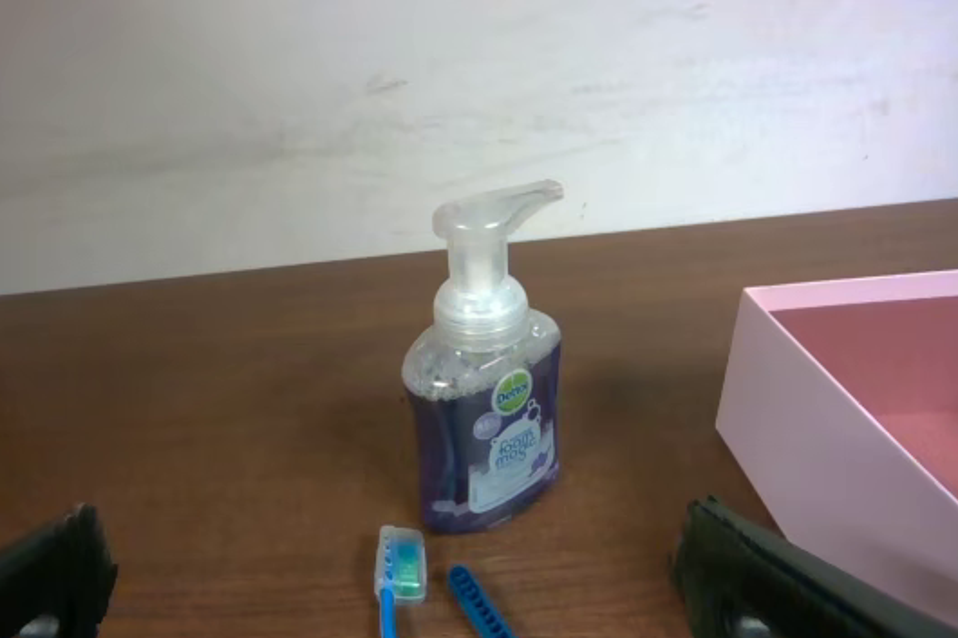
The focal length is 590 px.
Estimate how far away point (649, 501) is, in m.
0.307
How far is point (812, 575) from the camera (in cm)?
6.7
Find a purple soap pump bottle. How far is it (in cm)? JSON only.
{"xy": [481, 360], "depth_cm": 25.5}
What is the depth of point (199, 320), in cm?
55.6
